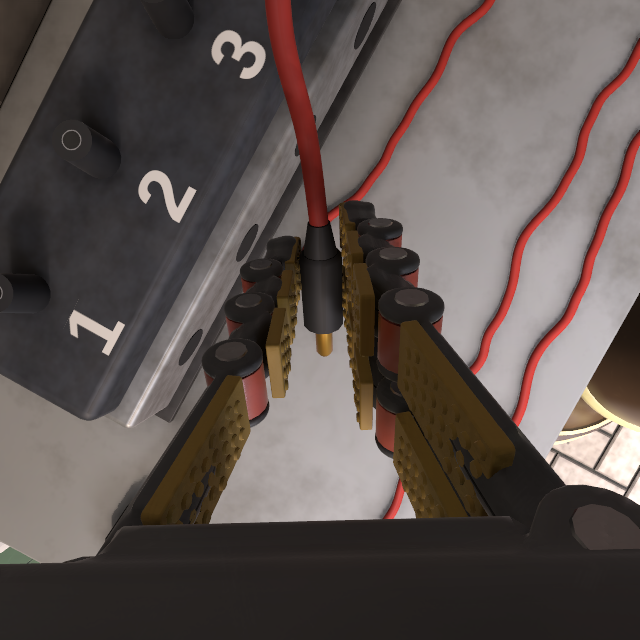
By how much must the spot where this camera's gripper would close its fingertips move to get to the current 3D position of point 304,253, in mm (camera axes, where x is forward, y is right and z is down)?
(1, -6, -9)

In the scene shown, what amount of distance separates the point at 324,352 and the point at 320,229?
0.060m

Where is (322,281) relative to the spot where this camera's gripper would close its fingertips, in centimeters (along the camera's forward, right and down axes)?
(0.1, 0.1, 0.2)

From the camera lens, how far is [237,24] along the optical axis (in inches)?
9.53

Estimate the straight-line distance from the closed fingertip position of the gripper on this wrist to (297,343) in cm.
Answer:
19.7

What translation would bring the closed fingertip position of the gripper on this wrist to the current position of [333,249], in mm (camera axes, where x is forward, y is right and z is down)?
(-1, 5, -10)

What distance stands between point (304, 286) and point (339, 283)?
14 millimetres

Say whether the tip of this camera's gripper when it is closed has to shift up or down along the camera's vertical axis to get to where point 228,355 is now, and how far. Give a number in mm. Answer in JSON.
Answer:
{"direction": "down", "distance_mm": 25}

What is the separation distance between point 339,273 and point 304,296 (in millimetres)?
17

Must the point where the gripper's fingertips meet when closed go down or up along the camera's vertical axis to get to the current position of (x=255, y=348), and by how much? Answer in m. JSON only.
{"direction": "down", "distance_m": 0.023}

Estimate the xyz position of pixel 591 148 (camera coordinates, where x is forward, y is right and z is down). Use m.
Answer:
(0.348, 0.210, -0.133)

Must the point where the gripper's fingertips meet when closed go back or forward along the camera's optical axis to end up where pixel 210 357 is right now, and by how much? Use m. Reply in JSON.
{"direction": "back", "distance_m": 0.060}

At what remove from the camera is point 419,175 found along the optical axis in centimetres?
35.3

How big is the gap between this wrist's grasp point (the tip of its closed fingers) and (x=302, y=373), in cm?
20.3

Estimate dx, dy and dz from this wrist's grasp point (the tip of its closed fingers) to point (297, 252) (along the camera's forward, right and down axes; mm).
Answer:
(2, -9, -9)

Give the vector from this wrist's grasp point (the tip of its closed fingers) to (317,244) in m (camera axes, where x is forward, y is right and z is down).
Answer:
(-0.005, -0.001, -0.011)

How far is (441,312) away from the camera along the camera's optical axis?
99 millimetres

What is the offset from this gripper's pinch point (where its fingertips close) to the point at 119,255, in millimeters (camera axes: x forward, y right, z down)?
(81, -112, -19)

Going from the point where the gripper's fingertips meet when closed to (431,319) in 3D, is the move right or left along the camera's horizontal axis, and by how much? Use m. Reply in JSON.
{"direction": "right", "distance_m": 0.024}

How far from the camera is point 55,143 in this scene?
8.64 inches
